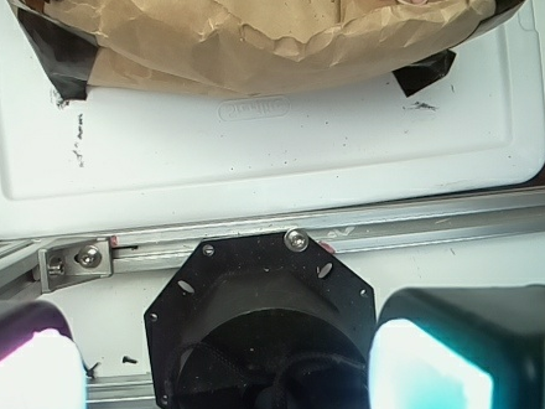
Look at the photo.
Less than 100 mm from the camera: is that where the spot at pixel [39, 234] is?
no
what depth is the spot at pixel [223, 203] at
276 mm
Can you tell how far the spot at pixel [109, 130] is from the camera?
263 mm
